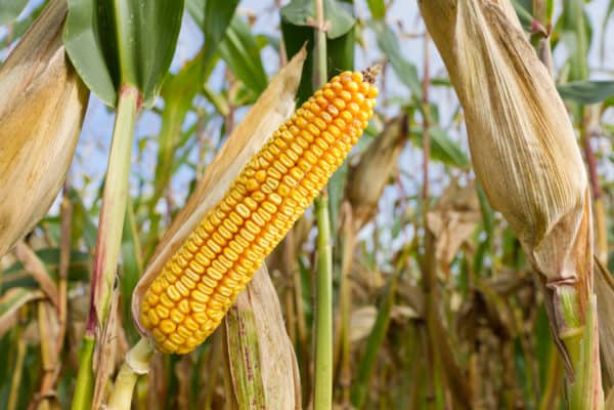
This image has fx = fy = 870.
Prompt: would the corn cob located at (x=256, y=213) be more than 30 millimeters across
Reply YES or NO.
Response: YES

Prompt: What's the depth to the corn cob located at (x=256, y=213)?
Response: 50.1 centimeters

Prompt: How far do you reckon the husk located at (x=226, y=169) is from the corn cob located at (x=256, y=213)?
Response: 6.4 centimeters

